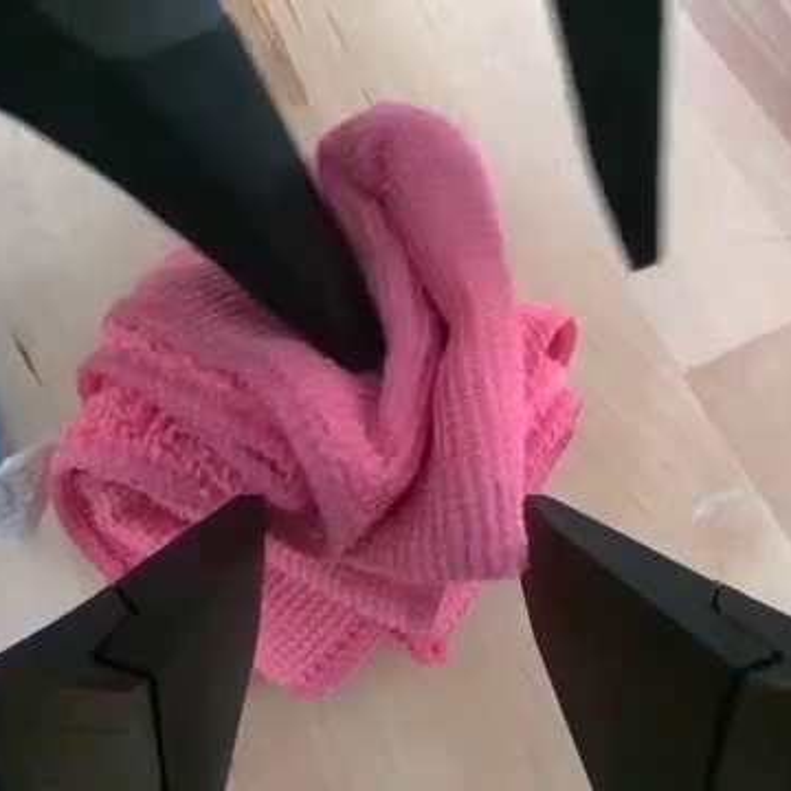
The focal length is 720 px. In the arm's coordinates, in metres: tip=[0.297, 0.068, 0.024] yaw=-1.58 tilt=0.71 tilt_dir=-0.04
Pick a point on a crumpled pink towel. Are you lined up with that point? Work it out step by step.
Crumpled pink towel: at (341, 460)
Spot straight below the gripper: (402, 520)
Gap right in the image: about -0.010 m
Gap up in the image: about 0.005 m
Image right, in the arm's axes = (cos(yaw), sin(yaw)) = (cos(-1.58), sin(-1.58)) = (-0.009, -1.000)
Image up, in the arm's axes = (-sin(yaw), cos(yaw)) = (1.000, -0.009)
Move = gap right * image right + gap up * image up = -0.010 * (-0.009, -1.000) + 0.005 * (1.000, -0.009) = (0.005, 0.010) m
Goal = tip + move = (0.297, 0.068) + (0.005, 0.010) = (0.302, 0.078) m
Length of the move = sqrt(0.005^2 + 0.010^2) = 0.011 m
Lined up (within 0.02 m)? 0.011 < 0.02, so yes
